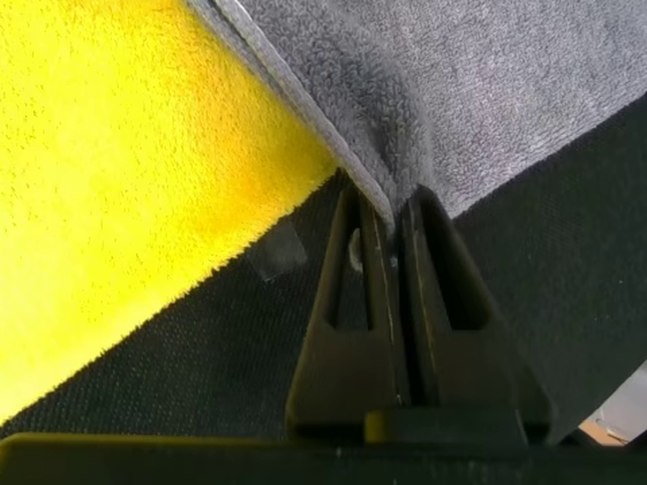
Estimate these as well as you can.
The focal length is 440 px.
Work out how far the spot at pixel (364, 111) is from the camera's viewpoint. Round it. Reply in plain English.
From where the picture was taken, the spot at pixel (364, 111) is about 13 centimetres away.

Work out how far the spot at pixel (418, 143) is from the camera's viewpoint. Round it. Reply in plain English.
From where the picture was taken, the spot at pixel (418, 143) is about 14 centimetres away.

Work out how far the spot at pixel (618, 291) is from the camera's viewpoint. Round it. Reply in plain English.
From where the picture was taken, the spot at pixel (618, 291) is about 22 centimetres away.

Work out how far the spot at pixel (130, 345) is from the camera's viewpoint. Round it. Reply in plain English.
From where the picture was taken, the spot at pixel (130, 345) is about 13 centimetres away.

Work out how far the spot at pixel (18, 231) is from the camera's viewpoint. Round it. Reply in plain English.
From where the picture was taken, the spot at pixel (18, 231) is about 10 centimetres away.

Work out how far the spot at pixel (307, 437) is from the camera's viewpoint. Round it. Reply in plain English.
From where the picture was taken, the spot at pixel (307, 437) is about 7 centimetres away.

Work out how far the spot at pixel (392, 340) is from the camera's viewpoint. Round it. Reply in plain English.
Measured from the camera, the spot at pixel (392, 340) is 8 centimetres away.

